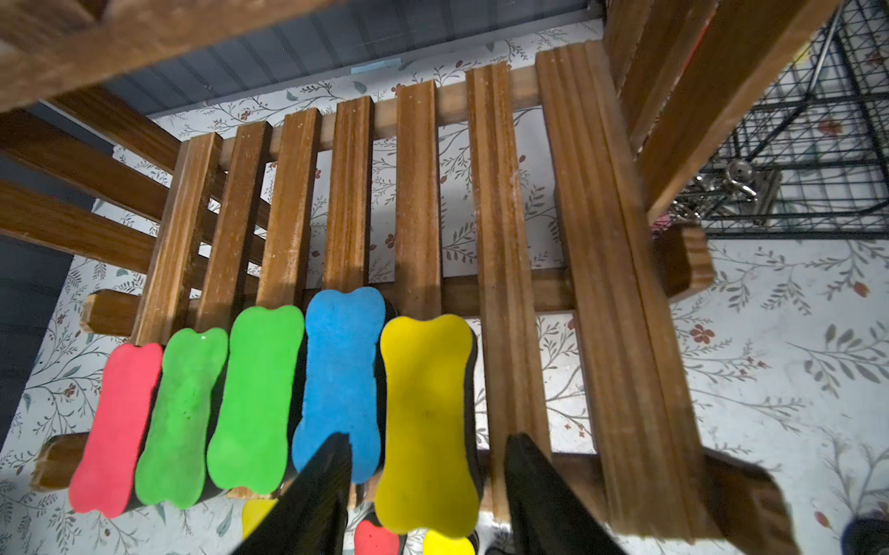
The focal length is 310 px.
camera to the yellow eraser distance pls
119 millimetres.
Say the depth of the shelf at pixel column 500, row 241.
149 millimetres.
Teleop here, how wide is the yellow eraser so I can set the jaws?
33 millimetres.
